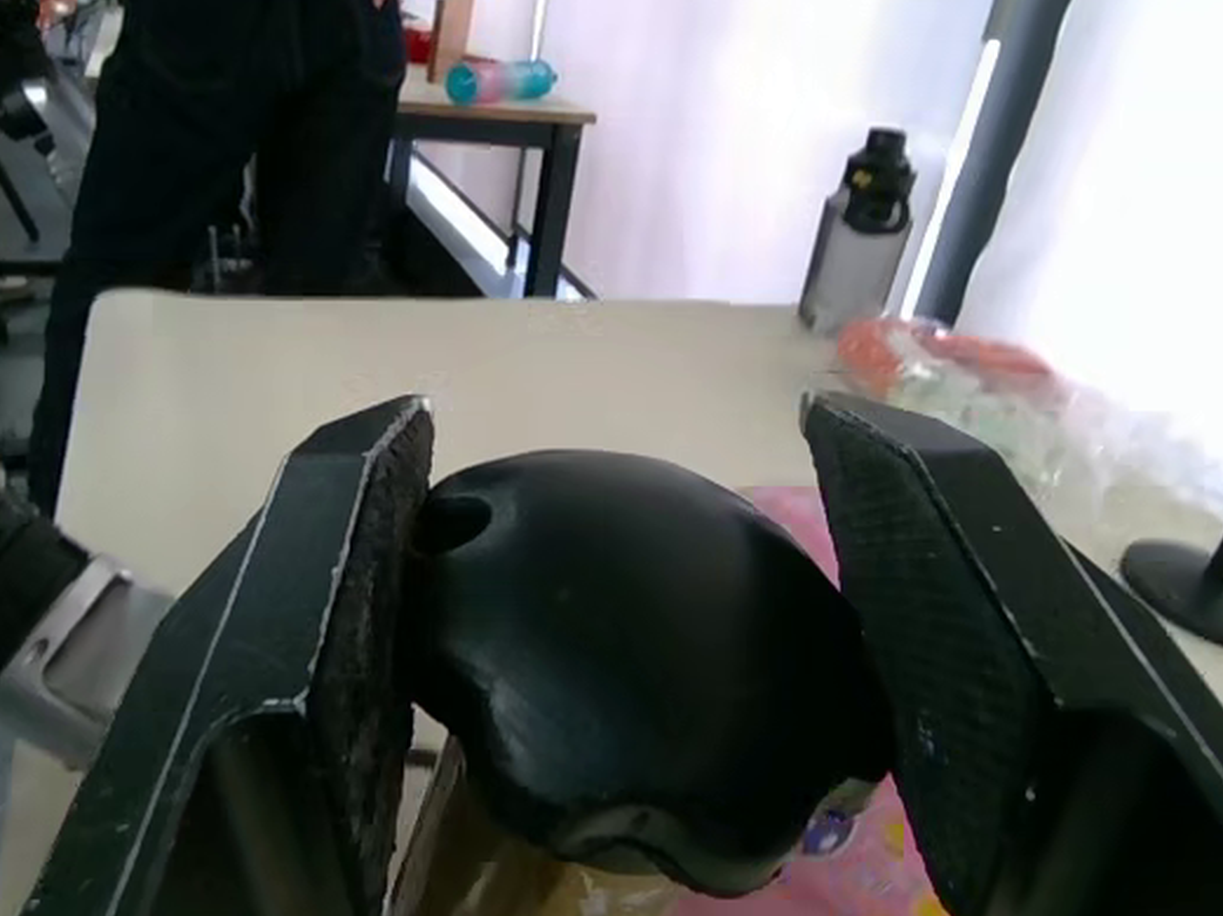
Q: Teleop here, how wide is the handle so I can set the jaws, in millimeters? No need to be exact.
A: ~42 mm
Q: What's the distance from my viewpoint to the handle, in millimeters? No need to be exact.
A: ~71 mm
